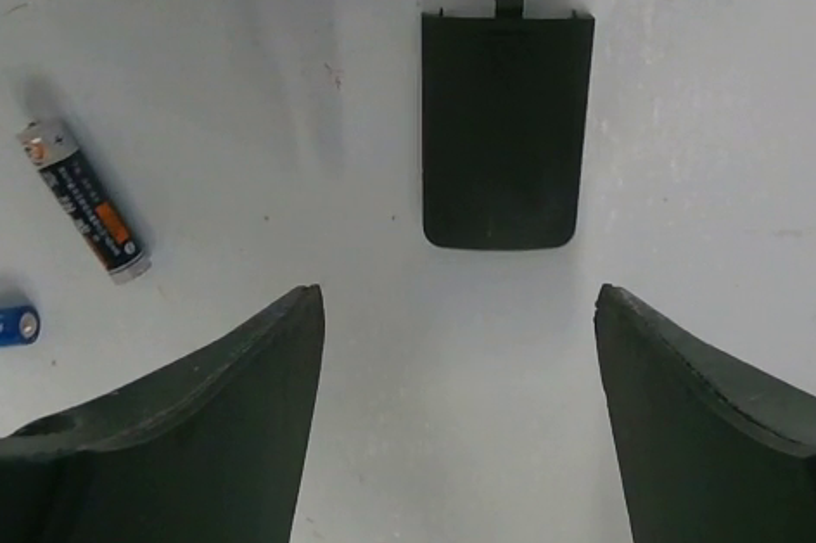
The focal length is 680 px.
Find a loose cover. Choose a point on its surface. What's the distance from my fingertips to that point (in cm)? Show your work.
Where the fingertips would meet: pixel (458, 301), depth ≈ 14.9 cm
Loose cover: pixel (505, 128), depth ≈ 15.5 cm
Forward = object depth - fingertip depth = 15.5 - 14.9 = 0.6 cm
Right of the fingertips ≈ 1.1 cm
Down from the fingertips ≈ -3.9 cm
Distance = √(forward² + right² + down²) = √(0.6² + 1.1² + (-3.9)²) = 4.1 cm
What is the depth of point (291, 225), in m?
0.17
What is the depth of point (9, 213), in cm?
16.8
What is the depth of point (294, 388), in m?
0.12
